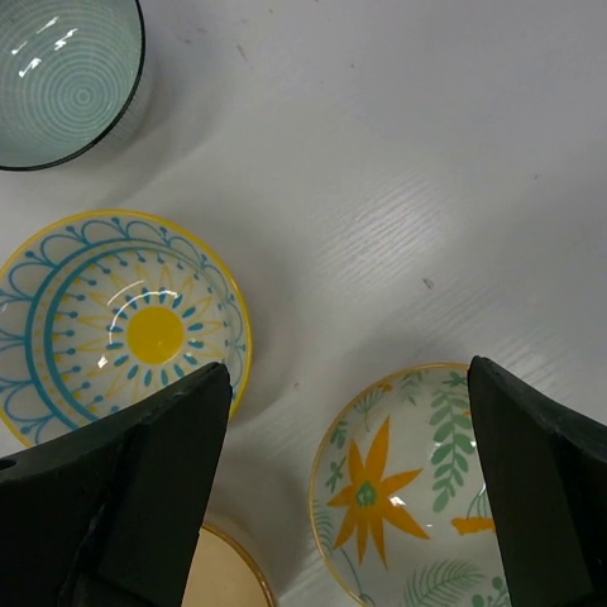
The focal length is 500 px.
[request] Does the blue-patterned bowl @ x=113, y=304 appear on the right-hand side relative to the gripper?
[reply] No.
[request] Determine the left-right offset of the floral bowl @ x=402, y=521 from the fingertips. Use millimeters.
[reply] Right: 24 millimeters.
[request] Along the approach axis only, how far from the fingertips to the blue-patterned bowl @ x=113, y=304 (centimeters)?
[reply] 8.8 centimeters.
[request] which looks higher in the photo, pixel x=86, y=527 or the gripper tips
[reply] The gripper tips.
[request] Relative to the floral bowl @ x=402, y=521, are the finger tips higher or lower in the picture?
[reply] Higher.
